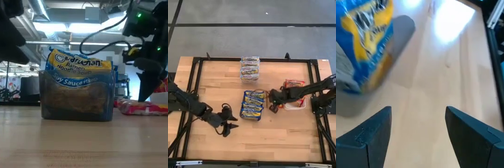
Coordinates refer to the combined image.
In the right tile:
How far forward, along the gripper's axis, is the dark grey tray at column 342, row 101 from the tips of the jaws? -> Looks like 8 centimetres.
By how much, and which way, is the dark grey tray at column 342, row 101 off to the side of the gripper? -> It comes to 9 centimetres to the left.
